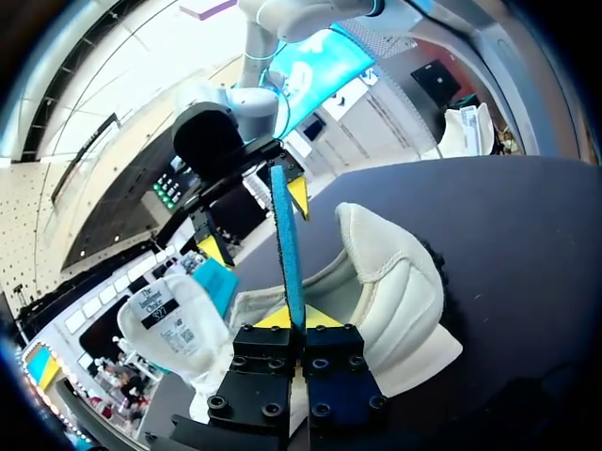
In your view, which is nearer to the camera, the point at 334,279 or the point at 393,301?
the point at 393,301

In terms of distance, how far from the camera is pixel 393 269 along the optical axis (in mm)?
84

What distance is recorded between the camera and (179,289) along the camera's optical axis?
131 millimetres

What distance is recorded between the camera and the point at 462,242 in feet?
0.504

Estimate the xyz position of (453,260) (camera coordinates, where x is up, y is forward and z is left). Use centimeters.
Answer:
(-3.0, 15.0, -15.1)

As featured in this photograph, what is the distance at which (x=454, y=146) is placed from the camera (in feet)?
3.117

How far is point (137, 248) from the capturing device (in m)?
5.626

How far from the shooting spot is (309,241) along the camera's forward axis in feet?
1.670

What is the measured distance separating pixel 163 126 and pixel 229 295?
19.044 feet

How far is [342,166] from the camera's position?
16.724 ft

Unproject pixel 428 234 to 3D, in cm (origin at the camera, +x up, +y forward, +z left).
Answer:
(-0.5, 20.8, -15.9)

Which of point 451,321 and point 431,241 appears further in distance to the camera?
point 431,241

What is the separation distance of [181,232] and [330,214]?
7359 millimetres

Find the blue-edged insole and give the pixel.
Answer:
(287, 246)

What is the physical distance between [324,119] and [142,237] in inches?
290.66

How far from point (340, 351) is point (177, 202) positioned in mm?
7434

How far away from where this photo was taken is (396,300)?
0.081m
